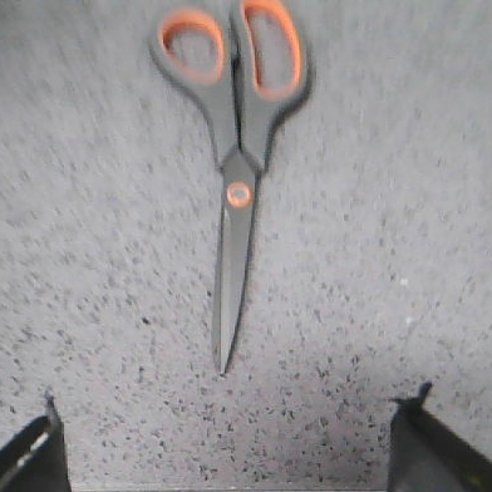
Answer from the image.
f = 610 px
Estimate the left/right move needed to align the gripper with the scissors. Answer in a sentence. Lining my fingers up with the scissors takes a sideways move of 0.008 m to the right.
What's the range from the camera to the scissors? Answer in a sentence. The scissors sits 0.287 m from the camera.
